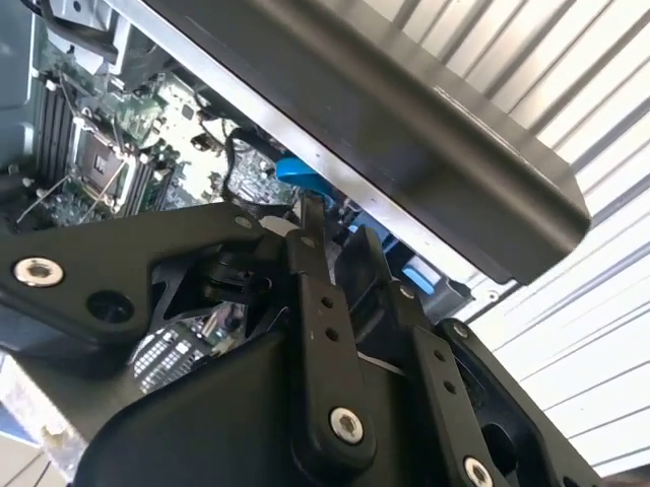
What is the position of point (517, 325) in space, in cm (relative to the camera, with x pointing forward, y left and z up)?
(35.5, -17.2, -7.4)

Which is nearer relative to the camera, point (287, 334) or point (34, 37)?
point (287, 334)

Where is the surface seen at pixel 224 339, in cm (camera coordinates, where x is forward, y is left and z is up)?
(47.2, 11.6, -11.5)

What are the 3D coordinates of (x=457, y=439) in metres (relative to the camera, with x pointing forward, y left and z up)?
(0.072, -0.024, -0.036)

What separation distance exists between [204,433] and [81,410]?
0.073 ft

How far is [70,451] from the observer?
6.3 cm

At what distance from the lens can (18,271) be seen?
0.219 ft

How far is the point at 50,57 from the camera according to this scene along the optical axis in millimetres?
383

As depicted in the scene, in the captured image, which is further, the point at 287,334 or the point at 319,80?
the point at 319,80

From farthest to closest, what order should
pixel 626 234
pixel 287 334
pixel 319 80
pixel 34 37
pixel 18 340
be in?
pixel 34 37
pixel 626 234
pixel 319 80
pixel 287 334
pixel 18 340

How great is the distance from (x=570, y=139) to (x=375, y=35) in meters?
0.19

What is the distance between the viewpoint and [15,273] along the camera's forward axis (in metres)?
0.07

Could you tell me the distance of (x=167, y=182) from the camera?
0.40m

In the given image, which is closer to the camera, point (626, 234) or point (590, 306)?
point (626, 234)

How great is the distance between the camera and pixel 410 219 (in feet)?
0.52

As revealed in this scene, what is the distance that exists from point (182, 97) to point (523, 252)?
31.2cm

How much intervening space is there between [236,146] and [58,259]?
29.2 centimetres

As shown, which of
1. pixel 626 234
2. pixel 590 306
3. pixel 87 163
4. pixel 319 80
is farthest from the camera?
pixel 87 163

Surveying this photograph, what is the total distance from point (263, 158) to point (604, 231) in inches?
10.65

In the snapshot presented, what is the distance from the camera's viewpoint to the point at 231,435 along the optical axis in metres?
0.06

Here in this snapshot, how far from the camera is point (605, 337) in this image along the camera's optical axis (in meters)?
0.33

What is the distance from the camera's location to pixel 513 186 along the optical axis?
14.3cm

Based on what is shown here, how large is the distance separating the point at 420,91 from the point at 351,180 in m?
0.04
